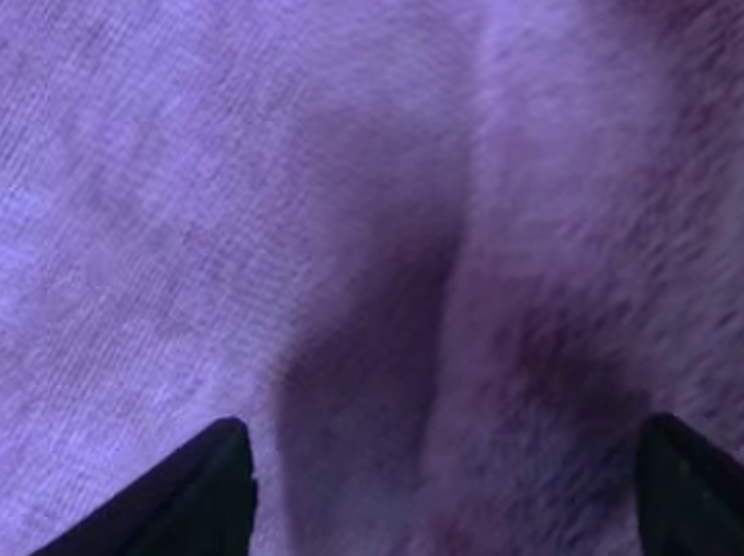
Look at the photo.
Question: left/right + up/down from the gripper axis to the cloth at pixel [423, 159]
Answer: 0.2 cm left, 3.4 cm up.

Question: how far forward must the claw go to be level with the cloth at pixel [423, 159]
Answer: Approx. 3.6 cm.

